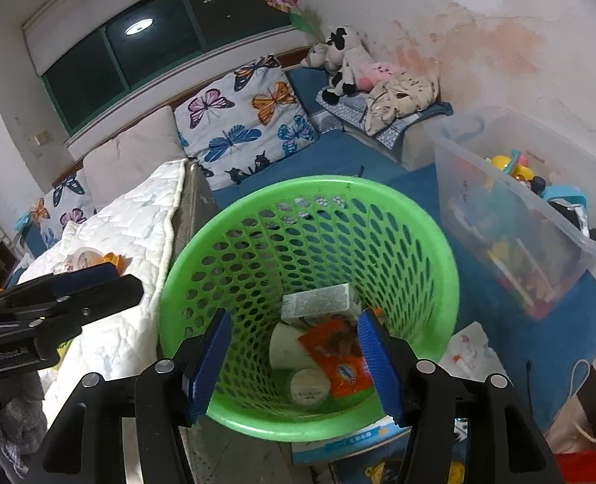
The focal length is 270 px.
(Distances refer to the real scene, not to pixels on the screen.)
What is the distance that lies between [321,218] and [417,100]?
2.096 ft

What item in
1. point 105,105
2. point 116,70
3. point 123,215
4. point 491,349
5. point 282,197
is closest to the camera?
point 282,197

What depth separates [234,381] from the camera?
24.4 cm

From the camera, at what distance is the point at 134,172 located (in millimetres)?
1044

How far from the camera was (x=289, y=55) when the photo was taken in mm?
1127

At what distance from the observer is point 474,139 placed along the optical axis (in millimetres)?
522

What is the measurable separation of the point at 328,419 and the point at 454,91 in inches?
36.47

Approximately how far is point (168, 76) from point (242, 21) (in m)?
0.698

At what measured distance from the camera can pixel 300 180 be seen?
31.2cm

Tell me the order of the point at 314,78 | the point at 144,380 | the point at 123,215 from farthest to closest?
the point at 314,78, the point at 123,215, the point at 144,380

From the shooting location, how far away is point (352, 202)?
0.301 meters

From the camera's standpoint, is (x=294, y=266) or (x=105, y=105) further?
(x=105, y=105)

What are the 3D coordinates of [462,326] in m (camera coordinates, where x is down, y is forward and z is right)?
(0.154, 0.404, 0.303)

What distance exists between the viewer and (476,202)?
0.421m

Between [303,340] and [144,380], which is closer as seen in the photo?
[144,380]

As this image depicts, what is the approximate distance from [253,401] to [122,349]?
0.143 meters

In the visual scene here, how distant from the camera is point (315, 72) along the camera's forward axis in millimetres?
1132

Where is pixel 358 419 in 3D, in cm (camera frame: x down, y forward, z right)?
(10.8, 13.4, 3.7)

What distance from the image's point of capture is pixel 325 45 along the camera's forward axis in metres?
1.033

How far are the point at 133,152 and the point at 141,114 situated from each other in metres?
0.862

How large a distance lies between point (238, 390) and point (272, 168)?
1006 millimetres

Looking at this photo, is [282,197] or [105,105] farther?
[105,105]

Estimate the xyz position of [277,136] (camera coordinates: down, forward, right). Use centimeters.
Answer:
(-47.0, 111.9, -8.9)
